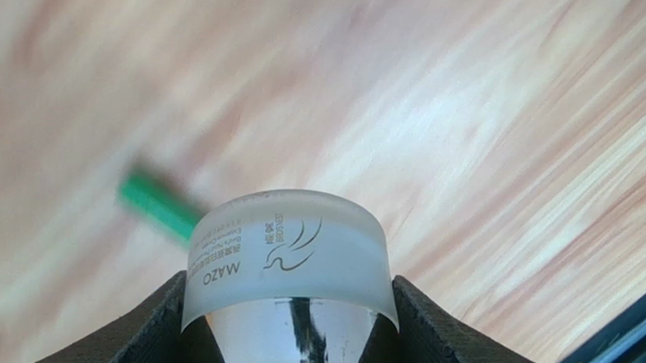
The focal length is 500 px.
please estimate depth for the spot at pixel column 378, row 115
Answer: about 280 millimeters
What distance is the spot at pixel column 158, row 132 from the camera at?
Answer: about 263 millimeters
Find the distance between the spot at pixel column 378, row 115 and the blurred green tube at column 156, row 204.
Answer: about 128 millimeters
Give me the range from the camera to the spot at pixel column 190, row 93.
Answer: about 261 millimeters
